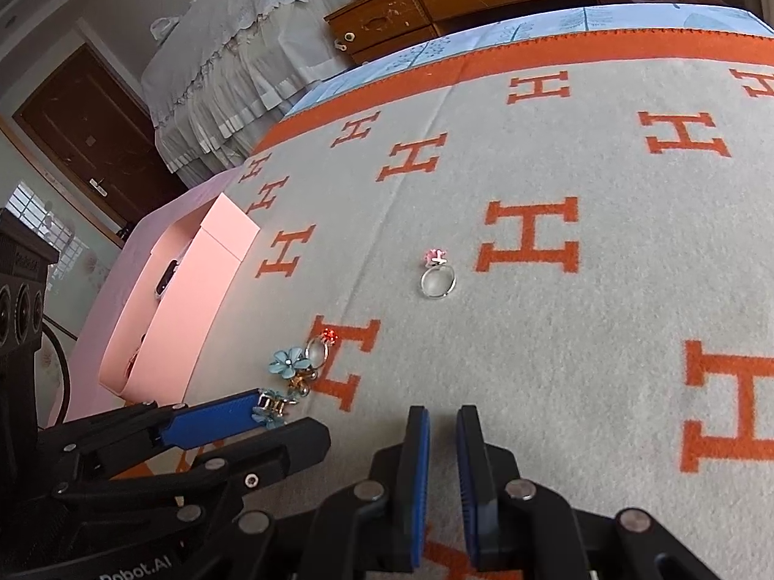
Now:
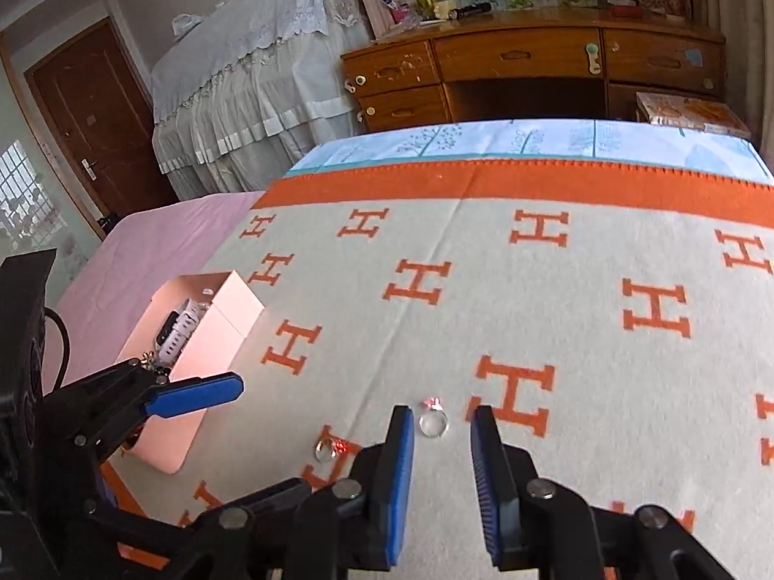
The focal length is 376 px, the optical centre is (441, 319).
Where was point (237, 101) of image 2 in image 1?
[231, 84]
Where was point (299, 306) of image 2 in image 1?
[294, 215]
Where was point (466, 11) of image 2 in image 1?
out of view
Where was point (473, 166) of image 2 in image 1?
[462, 58]
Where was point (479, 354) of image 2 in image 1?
[485, 202]
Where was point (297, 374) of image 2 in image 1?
[290, 275]
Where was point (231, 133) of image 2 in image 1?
[231, 115]
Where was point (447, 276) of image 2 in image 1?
[444, 144]
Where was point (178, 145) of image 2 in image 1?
[181, 142]
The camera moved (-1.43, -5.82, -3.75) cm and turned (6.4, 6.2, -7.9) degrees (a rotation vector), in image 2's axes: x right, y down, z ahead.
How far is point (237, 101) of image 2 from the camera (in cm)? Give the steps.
In image 1: (231, 84)
Lens distortion: too large to triangulate
Depth by eye ≈ 117.9 cm
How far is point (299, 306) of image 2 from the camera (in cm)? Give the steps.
In image 1: (294, 215)
Lens distortion: too large to triangulate
Depth by eye ≈ 30.2 cm
